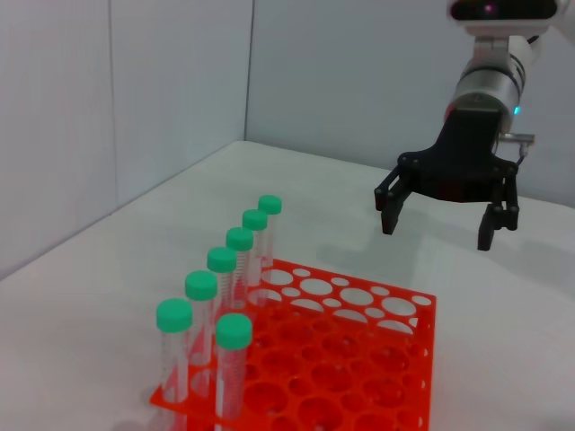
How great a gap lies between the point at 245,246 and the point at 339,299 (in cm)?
9.9

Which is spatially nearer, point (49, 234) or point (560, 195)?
point (49, 234)

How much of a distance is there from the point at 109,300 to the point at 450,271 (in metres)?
0.38

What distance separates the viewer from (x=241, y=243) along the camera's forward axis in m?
0.41

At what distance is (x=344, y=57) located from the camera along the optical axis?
894 millimetres

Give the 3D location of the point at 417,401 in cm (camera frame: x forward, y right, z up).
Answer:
(37.3, 9.2, -12.5)

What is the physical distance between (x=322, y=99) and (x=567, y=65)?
370 mm

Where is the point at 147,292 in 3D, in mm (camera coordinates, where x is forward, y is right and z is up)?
(537, -131, -73)

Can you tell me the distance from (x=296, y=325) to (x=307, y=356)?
0.04 m

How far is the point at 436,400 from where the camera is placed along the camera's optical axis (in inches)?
17.65

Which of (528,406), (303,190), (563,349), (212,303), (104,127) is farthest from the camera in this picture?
(303,190)

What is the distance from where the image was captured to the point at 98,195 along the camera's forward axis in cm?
64.5

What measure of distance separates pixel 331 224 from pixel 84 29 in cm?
36.9

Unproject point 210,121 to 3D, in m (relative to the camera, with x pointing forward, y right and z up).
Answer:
(0.869, -0.112, 0.153)

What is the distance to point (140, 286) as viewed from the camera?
54.3 cm

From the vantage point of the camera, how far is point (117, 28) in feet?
1.98

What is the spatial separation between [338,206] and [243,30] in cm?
35.1

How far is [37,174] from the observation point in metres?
0.54

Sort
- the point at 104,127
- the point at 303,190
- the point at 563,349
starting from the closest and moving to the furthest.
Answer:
1. the point at 563,349
2. the point at 104,127
3. the point at 303,190

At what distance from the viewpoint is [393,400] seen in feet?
1.25

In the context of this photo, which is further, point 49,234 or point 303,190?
point 303,190

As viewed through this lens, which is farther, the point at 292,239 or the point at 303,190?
the point at 303,190

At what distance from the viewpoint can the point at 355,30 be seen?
874 mm
